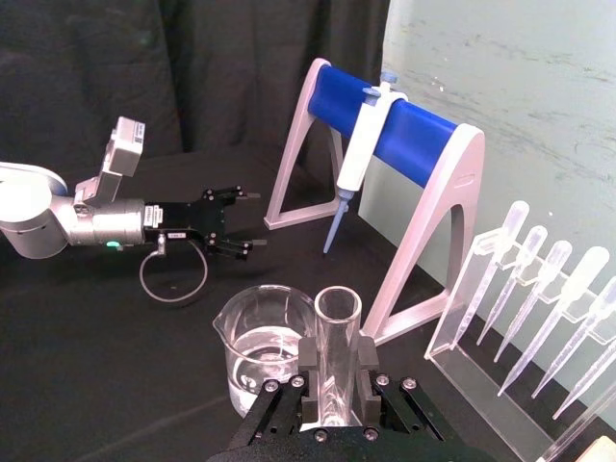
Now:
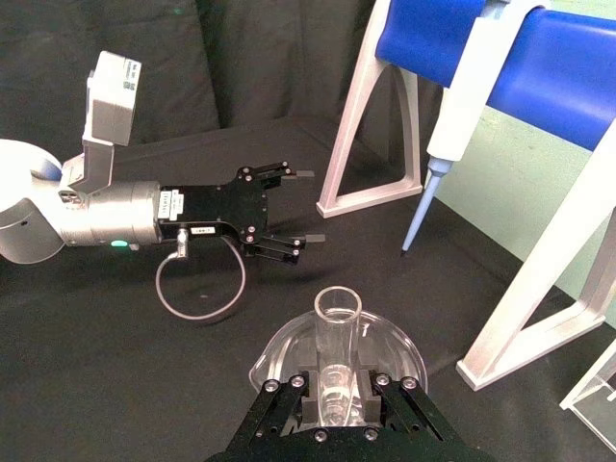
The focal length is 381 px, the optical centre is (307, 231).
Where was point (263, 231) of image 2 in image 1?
[222, 237]
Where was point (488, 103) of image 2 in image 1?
[374, 154]
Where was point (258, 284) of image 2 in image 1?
[216, 276]
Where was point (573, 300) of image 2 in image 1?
[442, 288]
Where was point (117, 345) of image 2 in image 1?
[106, 322]
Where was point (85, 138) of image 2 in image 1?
[103, 170]
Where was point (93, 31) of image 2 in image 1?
[78, 70]
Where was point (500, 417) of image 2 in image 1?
[384, 365]
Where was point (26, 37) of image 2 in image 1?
[19, 72]
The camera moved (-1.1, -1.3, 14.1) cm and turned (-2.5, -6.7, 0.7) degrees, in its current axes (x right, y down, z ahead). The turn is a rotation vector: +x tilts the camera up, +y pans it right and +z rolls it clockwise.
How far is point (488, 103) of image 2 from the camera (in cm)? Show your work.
In image 1: (374, 154)
Lens distortion: small
Without the rotation = (374, 154) rotated by (2.5, 6.7, -0.7) degrees = (421, 133)
Disparity in x = 421 - 488 = -67 px
Pixels from centre = 421 - 307 = 114 px
Depth = (focal length × move right - pixels from centre × move ahead) / disparity = (381 × (-1.1) - 114 × 14.1) / (-67) = (-419.1 - 1607.4) / (-67) = -2026.5 / (-67) = 30.2 cm
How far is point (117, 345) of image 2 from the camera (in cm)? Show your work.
In image 1: (106, 322)
Lens distortion: small
Without the rotation = (106, 322) rotated by (2.5, 6.7, -0.7) degrees = (162, 302)
Disparity in x = 162 - 117 = 45 px
Pixels from centre = 162 - 307 = -145 px
Depth = (focal length × move right - pixels from centre × move ahead) / disparity = (381 × (-1.1) - (-145) × 14.1) / 45 = (-419.1 - (-2044.5)) / 45 = 1625.4 / 45 = 36.1 cm
